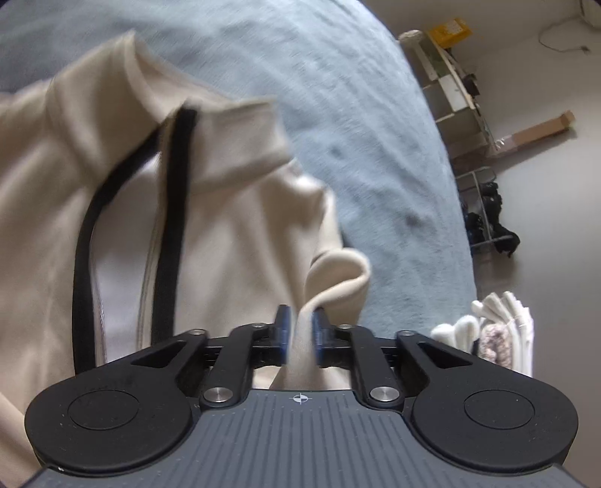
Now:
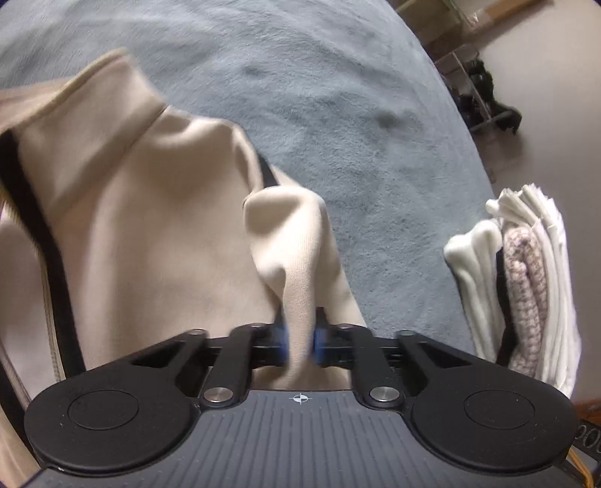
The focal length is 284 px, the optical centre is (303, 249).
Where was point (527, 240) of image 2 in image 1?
[500, 333]
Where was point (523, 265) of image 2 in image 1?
[493, 353]
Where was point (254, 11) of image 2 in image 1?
[344, 101]
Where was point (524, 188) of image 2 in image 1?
[506, 293]
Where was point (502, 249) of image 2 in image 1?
[478, 339]
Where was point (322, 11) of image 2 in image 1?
[386, 115]
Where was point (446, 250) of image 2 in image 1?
[433, 333]
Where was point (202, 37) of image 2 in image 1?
[310, 110]
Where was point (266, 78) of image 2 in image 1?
[344, 160]
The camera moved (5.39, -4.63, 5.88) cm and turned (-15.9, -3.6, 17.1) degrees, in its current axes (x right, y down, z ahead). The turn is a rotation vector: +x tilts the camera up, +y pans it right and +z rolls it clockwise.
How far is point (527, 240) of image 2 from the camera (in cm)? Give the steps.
Same point in image 1: (500, 333)
Lens distortion: too large to triangulate
Depth by eye ~ 25.4 cm
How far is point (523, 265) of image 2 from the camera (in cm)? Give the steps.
Same point in image 1: (493, 353)
Lens distortion: too large to triangulate
Depth by eye ~ 25.8 cm
